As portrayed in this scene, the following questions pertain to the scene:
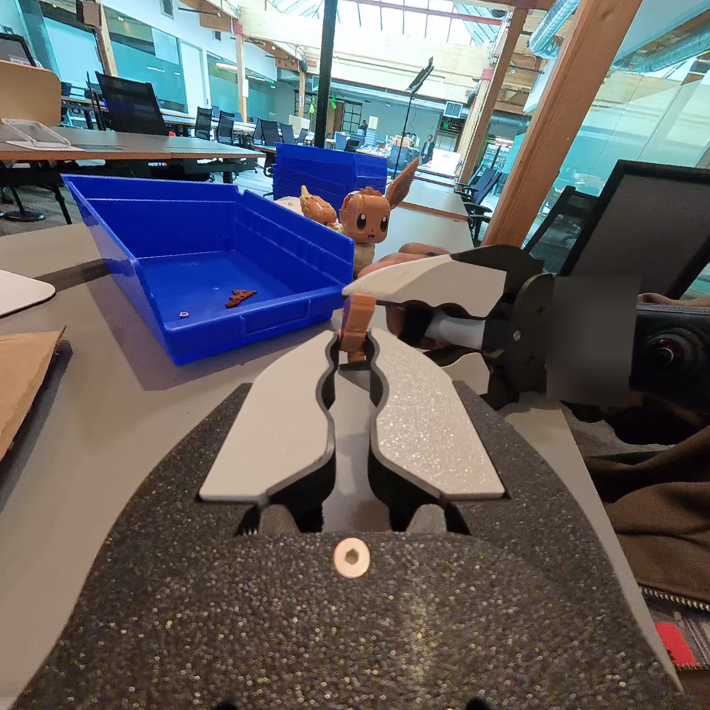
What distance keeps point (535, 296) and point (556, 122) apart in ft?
5.46

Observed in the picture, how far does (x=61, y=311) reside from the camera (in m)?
0.31

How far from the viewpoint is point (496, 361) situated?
176 millimetres

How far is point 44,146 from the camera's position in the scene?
50.65 inches

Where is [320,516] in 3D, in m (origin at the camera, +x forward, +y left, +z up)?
(0.189, 0.022, -0.102)

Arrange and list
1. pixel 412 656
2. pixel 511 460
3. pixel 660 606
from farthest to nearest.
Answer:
pixel 660 606, pixel 511 460, pixel 412 656

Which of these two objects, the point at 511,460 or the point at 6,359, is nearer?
the point at 511,460

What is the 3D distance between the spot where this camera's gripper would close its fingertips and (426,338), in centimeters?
8.3

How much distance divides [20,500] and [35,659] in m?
0.08

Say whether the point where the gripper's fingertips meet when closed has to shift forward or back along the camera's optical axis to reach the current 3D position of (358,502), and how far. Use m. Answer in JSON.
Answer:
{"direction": "forward", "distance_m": 0.056}

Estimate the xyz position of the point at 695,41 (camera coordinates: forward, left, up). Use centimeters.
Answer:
(293.5, -335.8, 308.8)

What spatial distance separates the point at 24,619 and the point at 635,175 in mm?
1058

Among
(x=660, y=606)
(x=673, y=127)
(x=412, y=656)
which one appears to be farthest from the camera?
(x=673, y=127)

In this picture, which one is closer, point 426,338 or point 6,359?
point 426,338

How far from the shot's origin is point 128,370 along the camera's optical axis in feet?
0.85

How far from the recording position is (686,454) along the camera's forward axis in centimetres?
26.1

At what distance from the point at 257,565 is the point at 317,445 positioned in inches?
1.13

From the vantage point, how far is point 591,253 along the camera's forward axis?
751 mm

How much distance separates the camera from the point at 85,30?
15.282 feet

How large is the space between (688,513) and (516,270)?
0.24 metres

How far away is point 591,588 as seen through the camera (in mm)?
49

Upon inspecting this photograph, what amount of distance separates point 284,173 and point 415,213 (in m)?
0.82

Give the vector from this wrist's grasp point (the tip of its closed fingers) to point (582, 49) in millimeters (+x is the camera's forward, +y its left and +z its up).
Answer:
(1014, -886, 1179)

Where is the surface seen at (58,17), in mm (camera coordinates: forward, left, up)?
(4551, 4534, 5149)

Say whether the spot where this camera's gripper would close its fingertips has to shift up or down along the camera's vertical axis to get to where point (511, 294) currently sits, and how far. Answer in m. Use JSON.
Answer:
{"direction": "up", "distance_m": 0.026}

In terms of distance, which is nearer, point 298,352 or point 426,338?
point 298,352

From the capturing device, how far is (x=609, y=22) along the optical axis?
1.11 metres
